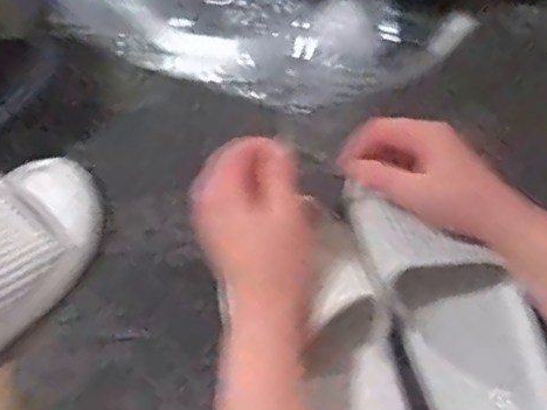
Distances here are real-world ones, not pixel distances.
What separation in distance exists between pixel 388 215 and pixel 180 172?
19.6 centimetres

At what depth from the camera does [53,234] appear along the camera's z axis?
0.535 meters

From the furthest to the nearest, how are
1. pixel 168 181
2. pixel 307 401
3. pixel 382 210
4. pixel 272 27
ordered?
pixel 272 27
pixel 168 181
pixel 382 210
pixel 307 401

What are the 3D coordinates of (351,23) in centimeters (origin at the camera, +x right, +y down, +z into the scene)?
(7.5, -16.9, 61.8)

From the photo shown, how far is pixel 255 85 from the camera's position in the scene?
599 millimetres

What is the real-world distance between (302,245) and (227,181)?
0.222ft

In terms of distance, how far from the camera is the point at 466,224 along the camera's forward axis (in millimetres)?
449

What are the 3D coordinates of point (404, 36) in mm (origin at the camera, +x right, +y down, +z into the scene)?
(127, -159, 619)

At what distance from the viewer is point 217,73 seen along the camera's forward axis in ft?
2.011

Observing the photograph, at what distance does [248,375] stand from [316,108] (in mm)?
269

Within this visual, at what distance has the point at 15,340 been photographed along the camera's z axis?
498mm

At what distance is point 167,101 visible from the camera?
0.611m

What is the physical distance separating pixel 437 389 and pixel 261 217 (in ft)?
0.558

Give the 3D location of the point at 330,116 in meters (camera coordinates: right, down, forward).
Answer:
(0.053, -0.080, 0.593)

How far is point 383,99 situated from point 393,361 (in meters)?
0.258

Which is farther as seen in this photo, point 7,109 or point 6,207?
point 7,109

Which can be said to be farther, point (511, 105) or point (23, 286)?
point (511, 105)

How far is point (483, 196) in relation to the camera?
442 mm

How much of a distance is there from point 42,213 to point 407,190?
0.289m

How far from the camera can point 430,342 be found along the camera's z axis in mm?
452

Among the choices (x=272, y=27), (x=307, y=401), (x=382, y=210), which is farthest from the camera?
(x=272, y=27)

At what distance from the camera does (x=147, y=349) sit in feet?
1.653
